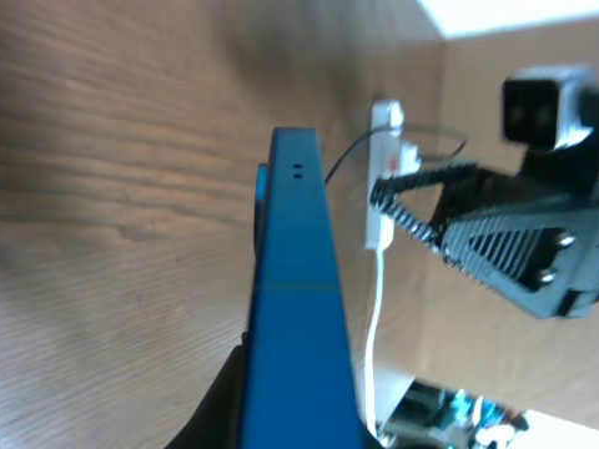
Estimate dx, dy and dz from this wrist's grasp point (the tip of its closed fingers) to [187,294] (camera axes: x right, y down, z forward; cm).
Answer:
(-7.6, 1.7, 19.6)

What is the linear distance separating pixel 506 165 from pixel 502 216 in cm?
75.1

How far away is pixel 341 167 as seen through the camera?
501 millimetres

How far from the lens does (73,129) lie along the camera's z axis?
204 millimetres

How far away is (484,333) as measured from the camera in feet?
3.056

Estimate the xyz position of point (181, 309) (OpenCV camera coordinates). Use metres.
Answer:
(-0.085, 0.061, 0.286)

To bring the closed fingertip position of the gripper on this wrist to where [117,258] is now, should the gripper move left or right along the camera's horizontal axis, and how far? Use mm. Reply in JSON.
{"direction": "left", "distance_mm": 103}

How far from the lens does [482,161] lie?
0.885 m

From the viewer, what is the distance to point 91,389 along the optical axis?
0.228m

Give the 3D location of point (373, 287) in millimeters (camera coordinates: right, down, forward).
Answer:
(116, 99, 647)

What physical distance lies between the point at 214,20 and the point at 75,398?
26.1cm

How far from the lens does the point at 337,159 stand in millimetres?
492

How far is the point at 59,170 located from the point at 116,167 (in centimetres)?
3.4

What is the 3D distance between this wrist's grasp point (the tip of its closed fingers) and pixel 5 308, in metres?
0.161

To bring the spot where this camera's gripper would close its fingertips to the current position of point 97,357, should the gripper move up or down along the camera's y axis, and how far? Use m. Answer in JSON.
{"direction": "down", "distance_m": 0.044}

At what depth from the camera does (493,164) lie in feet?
2.865

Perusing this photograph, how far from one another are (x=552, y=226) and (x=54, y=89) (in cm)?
25.5

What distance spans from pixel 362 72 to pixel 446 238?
0.391 meters

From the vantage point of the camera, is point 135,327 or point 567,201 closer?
point 567,201

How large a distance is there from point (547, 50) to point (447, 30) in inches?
7.71

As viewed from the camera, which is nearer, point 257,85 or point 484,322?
point 257,85

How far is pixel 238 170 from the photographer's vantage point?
330mm

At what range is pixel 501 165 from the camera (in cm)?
86.6

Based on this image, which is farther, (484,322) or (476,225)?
(484,322)

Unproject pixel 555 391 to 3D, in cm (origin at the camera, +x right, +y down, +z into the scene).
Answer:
(53.8, 35.1, 87.3)

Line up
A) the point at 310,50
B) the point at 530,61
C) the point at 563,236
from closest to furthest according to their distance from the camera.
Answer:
the point at 563,236, the point at 310,50, the point at 530,61

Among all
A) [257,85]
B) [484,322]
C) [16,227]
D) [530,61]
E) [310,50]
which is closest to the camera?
[16,227]
